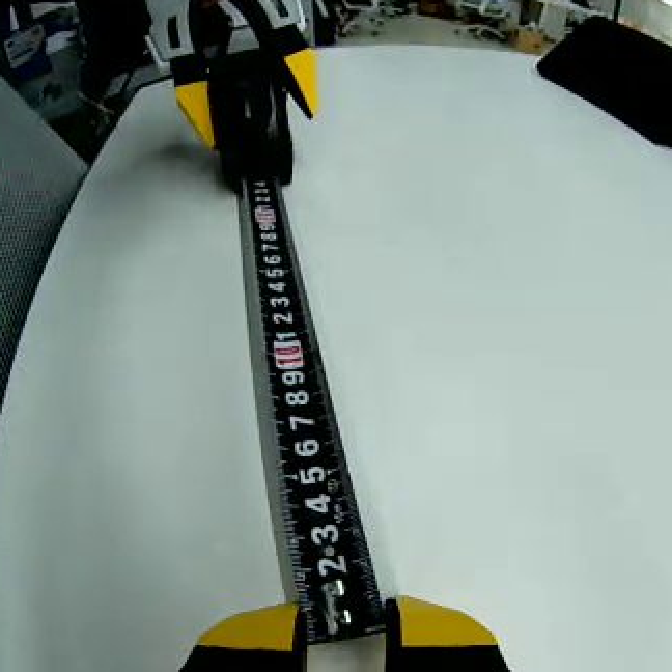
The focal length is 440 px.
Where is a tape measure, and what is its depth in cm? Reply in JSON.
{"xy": [312, 496], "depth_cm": 13.6}
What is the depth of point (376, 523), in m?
0.142
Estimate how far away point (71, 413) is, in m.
0.165
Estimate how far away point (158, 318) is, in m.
0.192
